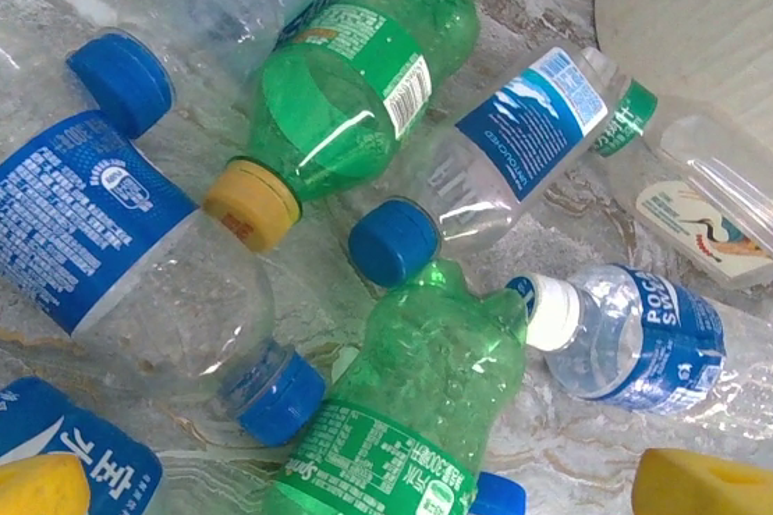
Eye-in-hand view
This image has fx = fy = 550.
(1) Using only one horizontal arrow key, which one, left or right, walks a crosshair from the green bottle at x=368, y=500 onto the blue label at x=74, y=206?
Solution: Left.
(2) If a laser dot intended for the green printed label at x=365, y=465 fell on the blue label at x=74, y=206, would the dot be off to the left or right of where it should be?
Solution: Left.
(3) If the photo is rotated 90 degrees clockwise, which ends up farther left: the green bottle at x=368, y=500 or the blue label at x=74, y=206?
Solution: The green bottle.
